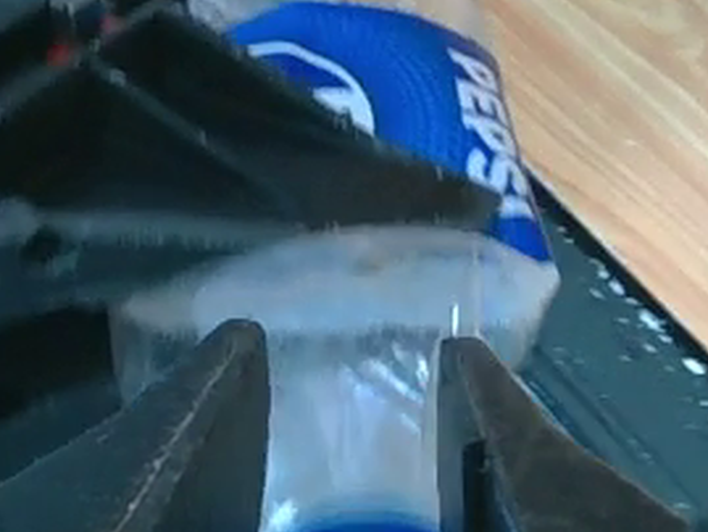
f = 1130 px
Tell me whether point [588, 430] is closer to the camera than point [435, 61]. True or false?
false
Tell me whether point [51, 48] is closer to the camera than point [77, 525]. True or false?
false
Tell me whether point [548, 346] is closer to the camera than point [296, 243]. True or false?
false
